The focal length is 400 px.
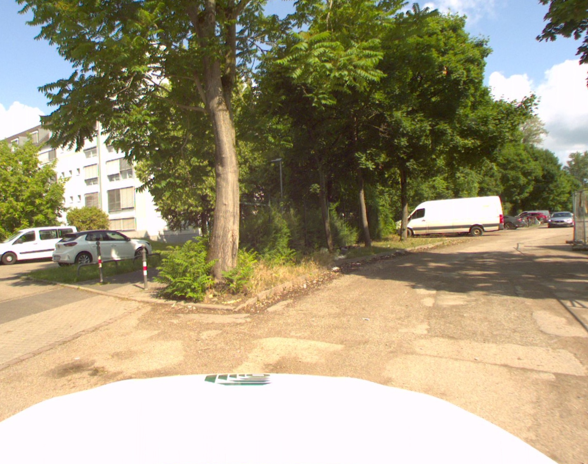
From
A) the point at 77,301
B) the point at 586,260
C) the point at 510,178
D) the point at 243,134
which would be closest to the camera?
the point at 77,301

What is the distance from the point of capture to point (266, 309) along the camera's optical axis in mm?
7068

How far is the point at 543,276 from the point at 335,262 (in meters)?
5.27

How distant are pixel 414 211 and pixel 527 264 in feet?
61.3

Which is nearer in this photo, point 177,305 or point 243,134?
point 177,305

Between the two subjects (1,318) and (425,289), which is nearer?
(1,318)

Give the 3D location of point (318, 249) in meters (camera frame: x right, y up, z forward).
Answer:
(0.71, -0.57, 13.93)

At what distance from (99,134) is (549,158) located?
253 ft

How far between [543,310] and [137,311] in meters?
6.50

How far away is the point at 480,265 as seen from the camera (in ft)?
39.4

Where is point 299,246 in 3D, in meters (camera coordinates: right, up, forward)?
(0.08, -0.47, 13.40)

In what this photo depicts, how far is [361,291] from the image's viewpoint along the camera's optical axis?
27.8 ft

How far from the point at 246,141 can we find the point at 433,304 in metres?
5.11

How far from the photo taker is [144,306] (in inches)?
282

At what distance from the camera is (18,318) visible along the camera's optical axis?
635cm

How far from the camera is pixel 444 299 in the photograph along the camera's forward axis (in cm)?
763

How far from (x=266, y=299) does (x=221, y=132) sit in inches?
132

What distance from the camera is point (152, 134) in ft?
25.5

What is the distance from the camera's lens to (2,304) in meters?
7.48

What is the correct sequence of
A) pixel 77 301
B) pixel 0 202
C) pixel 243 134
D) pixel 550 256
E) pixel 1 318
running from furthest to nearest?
pixel 0 202
pixel 550 256
pixel 243 134
pixel 77 301
pixel 1 318

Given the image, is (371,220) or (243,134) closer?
(243,134)

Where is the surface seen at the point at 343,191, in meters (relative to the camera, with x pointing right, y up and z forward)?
(3.34, 3.00, 30.42)

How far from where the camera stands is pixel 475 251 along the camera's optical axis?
16.3 m
